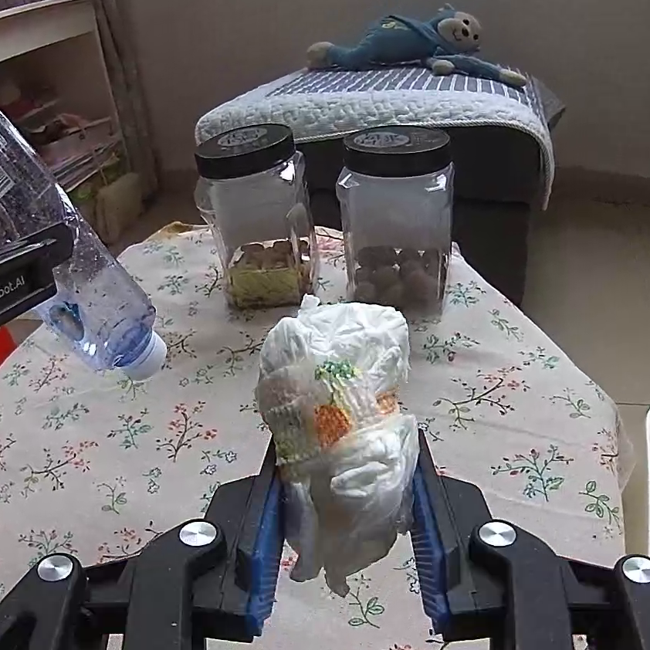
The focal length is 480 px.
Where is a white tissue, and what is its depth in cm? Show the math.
Pixel: (335, 365)
Endpoints: (278, 450), (417, 436)
Span in pixels = √((417 - 278)² + (450 - 436)²) = 140 px
Real span ≈ 3.0 cm
Depth = focal length × real span / span in pixels = 480 × 3.0 / 140 = 10.3 cm
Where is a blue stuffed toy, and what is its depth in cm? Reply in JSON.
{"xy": [442, 42], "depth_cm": 81.2}
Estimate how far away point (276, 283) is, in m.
0.456
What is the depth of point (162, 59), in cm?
117.7
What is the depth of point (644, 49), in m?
0.881
